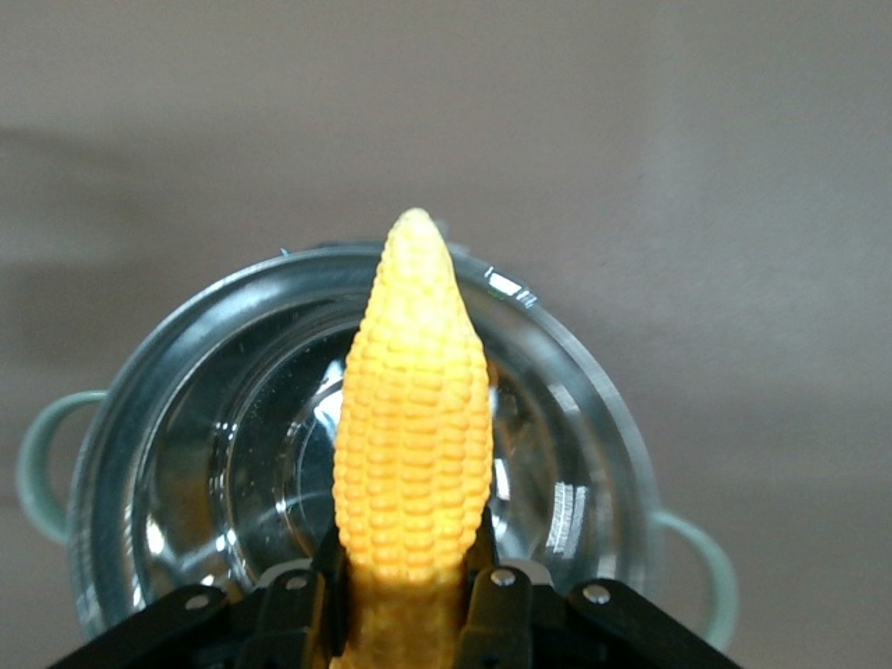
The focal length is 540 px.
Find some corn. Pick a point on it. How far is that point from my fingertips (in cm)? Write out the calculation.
Where the fingertips would meet: at (413, 533), depth ~ 16.4 cm
Corn: at (413, 446), depth ~ 12.8 cm
Forward = object depth - fingertip depth = 12.8 - 16.4 = -3.6 cm
Right of the fingertips ~ 0.2 cm
Down from the fingertips ~ -3.4 cm
Distance = sqrt(forward**2 + right**2 + down**2) = sqrt((-3.6)**2 + 0.2**2 + (-3.4)**2) = 5.0 cm
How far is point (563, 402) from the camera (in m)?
0.21
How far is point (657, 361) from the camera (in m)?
0.32
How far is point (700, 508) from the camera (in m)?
0.32
